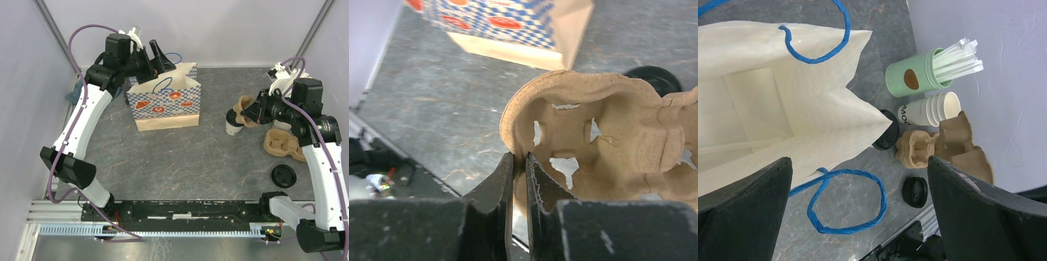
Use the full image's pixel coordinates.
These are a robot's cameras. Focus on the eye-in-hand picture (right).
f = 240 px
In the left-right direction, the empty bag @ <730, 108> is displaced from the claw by 0.227 metres to the left.
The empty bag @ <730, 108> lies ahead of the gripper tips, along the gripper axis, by 0.213 metres.
